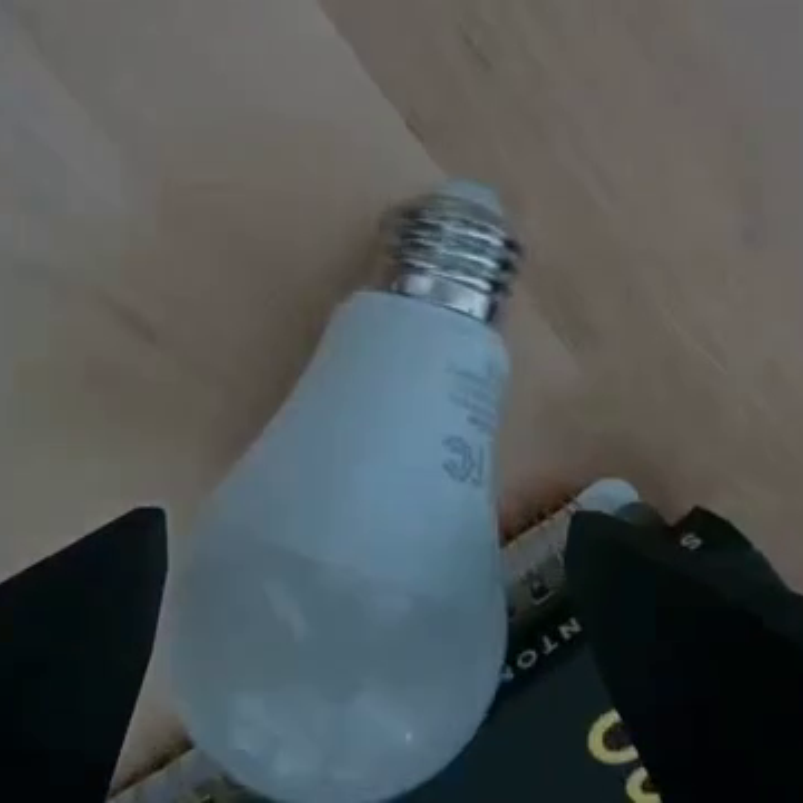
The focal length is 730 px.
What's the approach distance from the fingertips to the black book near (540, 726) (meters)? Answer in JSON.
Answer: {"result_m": 0.015}
